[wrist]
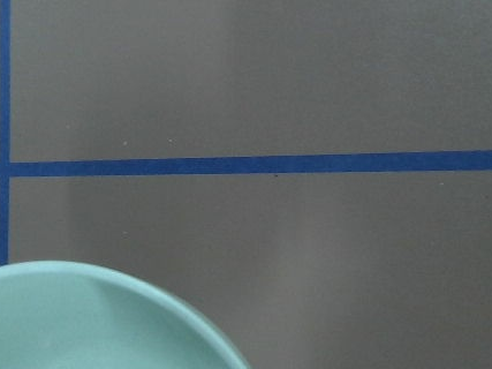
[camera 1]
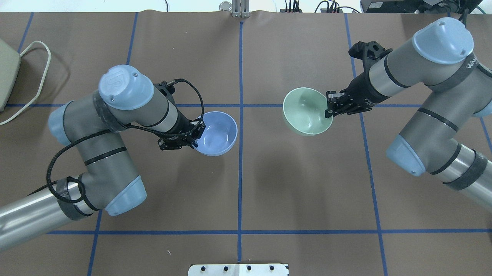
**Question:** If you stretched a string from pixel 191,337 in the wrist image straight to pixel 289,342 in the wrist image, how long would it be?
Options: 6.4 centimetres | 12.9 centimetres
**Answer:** 12.9 centimetres

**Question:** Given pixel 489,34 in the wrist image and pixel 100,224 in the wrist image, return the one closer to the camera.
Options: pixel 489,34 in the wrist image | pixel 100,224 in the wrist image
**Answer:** pixel 489,34 in the wrist image

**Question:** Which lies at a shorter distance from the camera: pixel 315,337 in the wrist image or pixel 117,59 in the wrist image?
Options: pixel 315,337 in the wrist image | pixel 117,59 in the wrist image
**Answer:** pixel 315,337 in the wrist image

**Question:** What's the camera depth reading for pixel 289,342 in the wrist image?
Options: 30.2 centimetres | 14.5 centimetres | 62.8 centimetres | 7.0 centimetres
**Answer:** 30.2 centimetres

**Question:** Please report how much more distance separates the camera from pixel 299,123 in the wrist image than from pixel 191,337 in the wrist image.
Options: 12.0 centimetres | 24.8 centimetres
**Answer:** 12.0 centimetres

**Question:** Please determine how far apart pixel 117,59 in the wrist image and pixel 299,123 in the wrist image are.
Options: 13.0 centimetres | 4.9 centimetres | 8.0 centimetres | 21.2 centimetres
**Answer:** 13.0 centimetres

